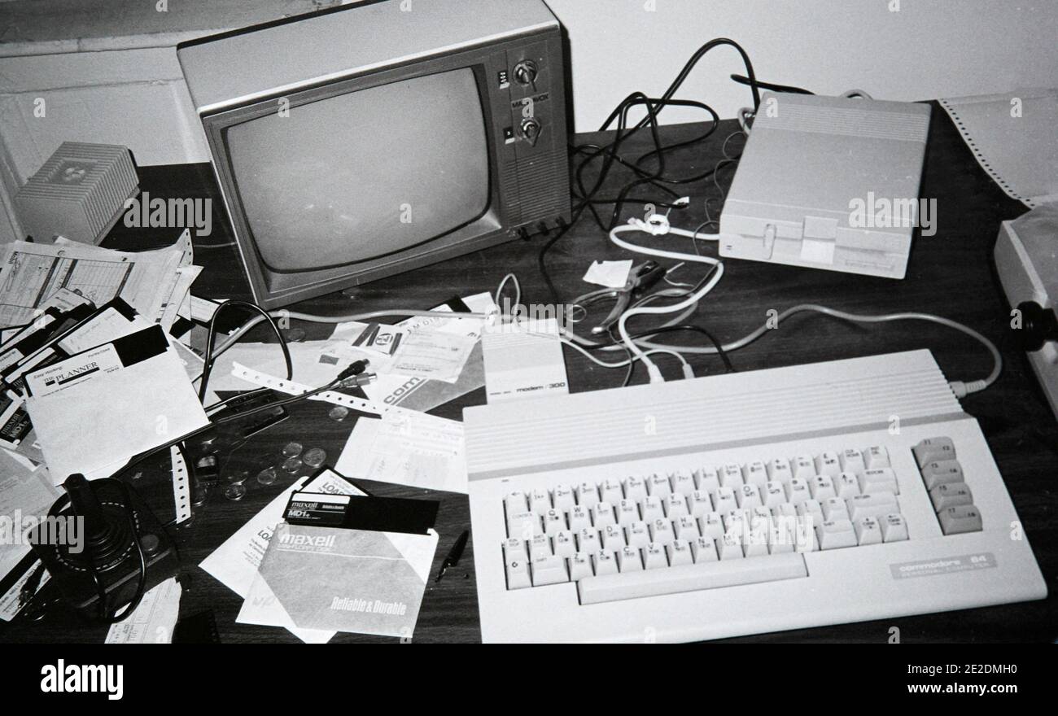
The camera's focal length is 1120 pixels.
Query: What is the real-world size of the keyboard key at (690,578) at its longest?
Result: approx. 16.9 cm
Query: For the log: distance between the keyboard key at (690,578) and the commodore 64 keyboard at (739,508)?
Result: approx. 7.1 cm
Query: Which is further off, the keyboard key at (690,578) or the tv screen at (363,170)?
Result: the tv screen
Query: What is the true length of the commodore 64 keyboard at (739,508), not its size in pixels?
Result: approx. 41.0 cm
